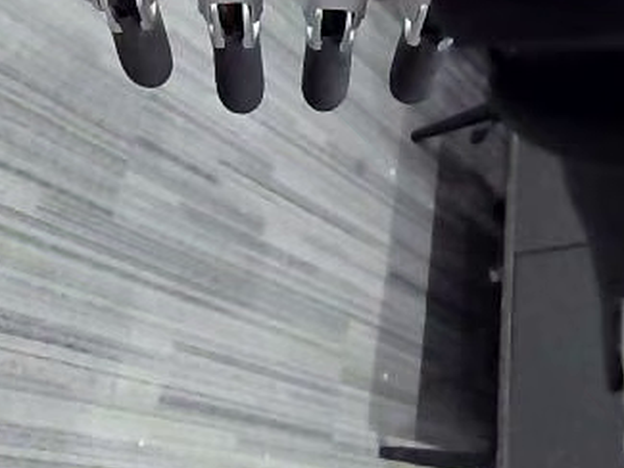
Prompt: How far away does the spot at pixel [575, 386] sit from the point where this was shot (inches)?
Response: 32.9 inches

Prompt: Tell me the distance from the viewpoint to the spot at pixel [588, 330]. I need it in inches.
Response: 33.5 inches

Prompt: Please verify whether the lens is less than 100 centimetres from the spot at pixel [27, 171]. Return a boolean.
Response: true

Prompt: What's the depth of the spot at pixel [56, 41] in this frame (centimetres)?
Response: 71.1 centimetres

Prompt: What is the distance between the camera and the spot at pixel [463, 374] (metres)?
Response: 1.187 metres

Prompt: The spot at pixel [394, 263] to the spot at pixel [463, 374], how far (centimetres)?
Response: 29.4 centimetres

